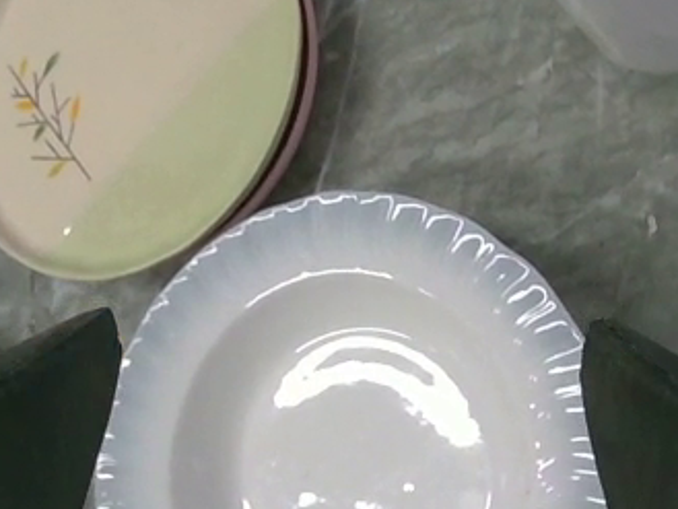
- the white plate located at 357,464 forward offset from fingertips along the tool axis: 6.1 cm
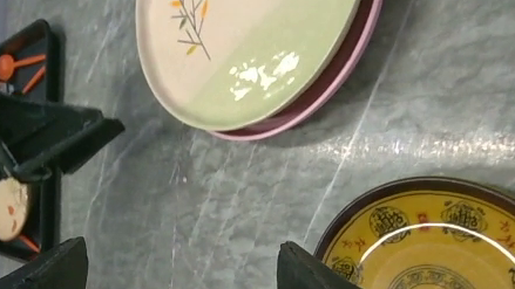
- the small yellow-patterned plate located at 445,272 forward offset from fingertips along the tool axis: 4.4 cm
